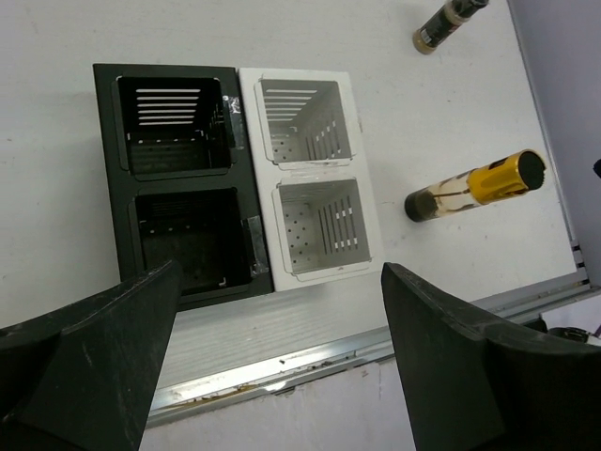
- How far does the camera sit from the surface at column 309, row 38, in cm? Return JSON.
- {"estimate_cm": 49.0}
- The surface at column 484, row 264 vs the surface at column 260, row 426: how much deeper into the scene is the first, in cm? Return JSON.
- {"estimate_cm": 14.5}
- Which one is more distant from the lens: the surface at column 206, row 271 or the surface at column 239, row 95? Return JSON.
- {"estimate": "surface at column 206, row 271"}
